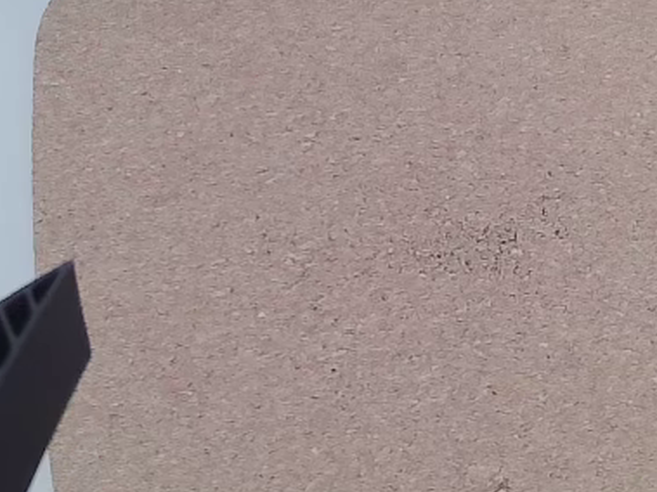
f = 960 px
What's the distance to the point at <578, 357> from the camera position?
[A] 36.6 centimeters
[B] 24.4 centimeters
[B]
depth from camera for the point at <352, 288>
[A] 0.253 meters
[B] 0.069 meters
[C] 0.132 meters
[A]
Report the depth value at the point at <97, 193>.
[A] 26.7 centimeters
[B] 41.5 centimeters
[A]
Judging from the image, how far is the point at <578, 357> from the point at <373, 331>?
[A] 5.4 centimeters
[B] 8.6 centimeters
[A]
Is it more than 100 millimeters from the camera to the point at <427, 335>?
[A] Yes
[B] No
[A]
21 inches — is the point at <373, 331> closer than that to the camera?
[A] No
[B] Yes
[B]
